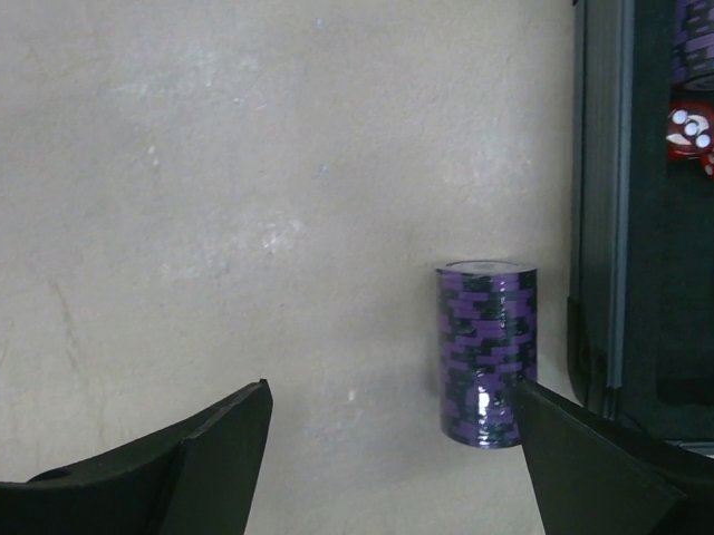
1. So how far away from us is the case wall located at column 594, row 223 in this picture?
About 0.166 m
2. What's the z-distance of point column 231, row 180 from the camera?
About 0.212 m
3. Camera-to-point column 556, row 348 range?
About 0.207 m
